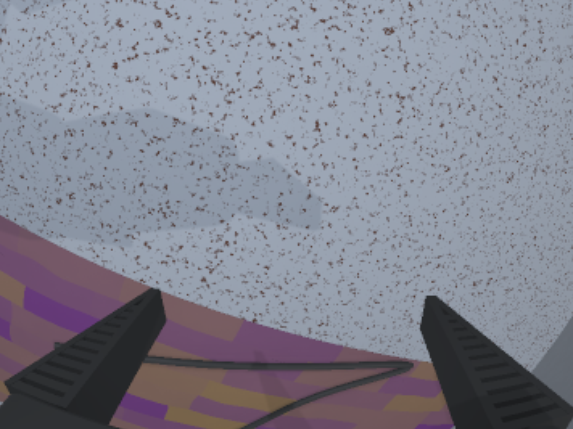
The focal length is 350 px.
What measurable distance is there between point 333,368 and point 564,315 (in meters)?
0.253

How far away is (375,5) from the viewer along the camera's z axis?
0.487ft

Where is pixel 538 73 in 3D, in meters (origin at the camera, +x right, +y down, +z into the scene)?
(0.160, -0.088, 0.171)

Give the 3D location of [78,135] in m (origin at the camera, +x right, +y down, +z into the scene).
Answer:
(-0.107, -0.038, 0.156)

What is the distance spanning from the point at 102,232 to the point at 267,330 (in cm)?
11.6

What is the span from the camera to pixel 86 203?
170 millimetres

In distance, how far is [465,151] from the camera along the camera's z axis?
18.6 cm

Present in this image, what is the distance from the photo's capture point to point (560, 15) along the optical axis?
0.511 ft

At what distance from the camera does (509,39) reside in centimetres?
16.1

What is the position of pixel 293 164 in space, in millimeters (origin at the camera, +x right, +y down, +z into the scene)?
(4, -25, 177)

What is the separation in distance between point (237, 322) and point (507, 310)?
0.219 metres

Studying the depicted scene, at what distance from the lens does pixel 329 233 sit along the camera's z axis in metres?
0.195

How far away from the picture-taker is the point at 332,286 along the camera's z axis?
210 mm

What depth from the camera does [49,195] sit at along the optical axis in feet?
0.543

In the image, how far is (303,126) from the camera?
0.555ft
